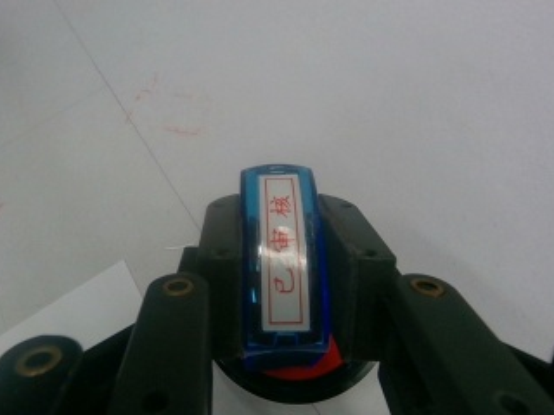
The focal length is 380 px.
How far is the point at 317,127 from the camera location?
0.18 metres

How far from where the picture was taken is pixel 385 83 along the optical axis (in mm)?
190

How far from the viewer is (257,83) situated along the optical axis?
0.20 m

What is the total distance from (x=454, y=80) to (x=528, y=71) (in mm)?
33

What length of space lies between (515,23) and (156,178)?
196 mm

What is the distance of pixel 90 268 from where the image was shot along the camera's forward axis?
0.520 ft

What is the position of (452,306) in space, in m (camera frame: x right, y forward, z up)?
(0.030, 0.067, -0.017)

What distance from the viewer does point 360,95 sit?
0.19m

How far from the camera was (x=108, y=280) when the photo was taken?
155 millimetres

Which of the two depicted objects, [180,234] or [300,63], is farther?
[300,63]

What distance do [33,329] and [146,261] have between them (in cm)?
5.4

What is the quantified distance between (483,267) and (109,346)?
0.445 feet

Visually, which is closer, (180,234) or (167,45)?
(180,234)

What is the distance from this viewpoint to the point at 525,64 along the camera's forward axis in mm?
188

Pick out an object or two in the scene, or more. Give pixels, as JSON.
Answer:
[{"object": "blue stamp", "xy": [281, 286]}]

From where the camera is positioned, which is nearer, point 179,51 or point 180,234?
point 180,234

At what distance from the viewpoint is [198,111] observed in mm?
192

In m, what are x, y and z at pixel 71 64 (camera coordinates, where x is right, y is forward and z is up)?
(-0.123, 0.215, 0.086)
